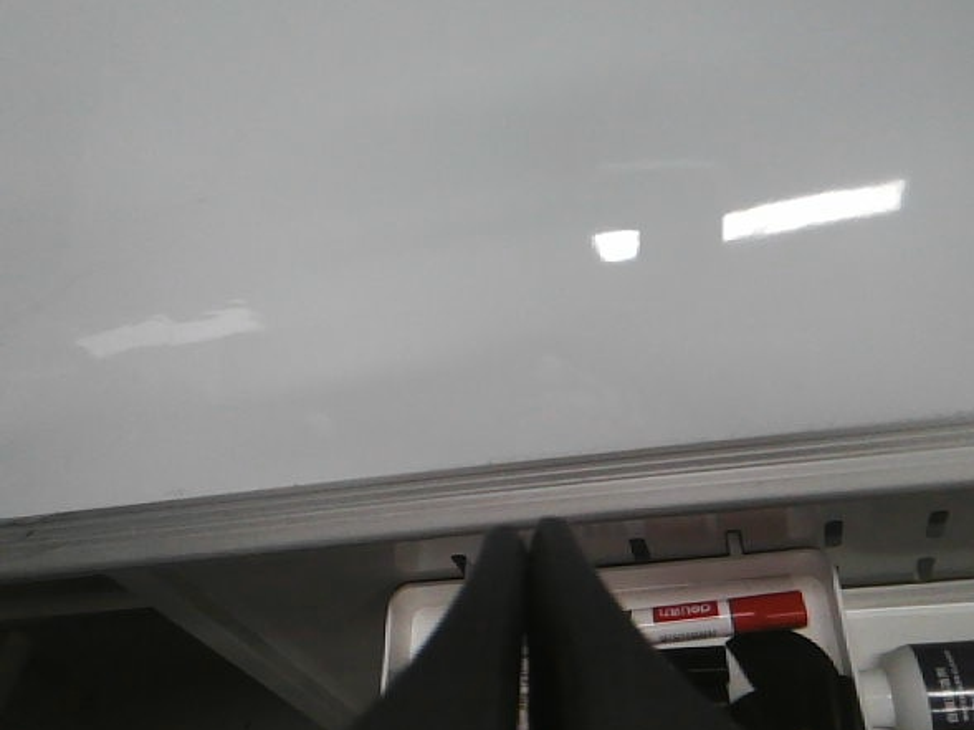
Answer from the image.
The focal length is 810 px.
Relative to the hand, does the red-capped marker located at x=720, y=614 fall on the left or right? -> Right
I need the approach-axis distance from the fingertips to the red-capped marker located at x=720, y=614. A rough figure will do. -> Approximately 187 mm
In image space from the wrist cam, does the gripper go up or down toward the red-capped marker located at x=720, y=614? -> Down
